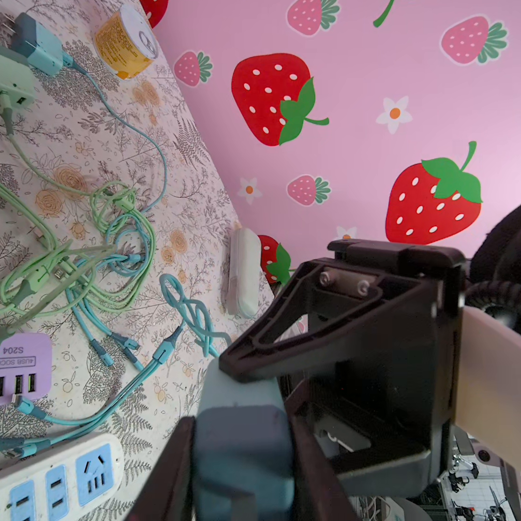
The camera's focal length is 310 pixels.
Tell me the distance between the camera and the purple power strip. (in cm)
25
What's the z-distance of the yellow can from the camera, in cm?
45
the yellow can how wide
(in cm)
9
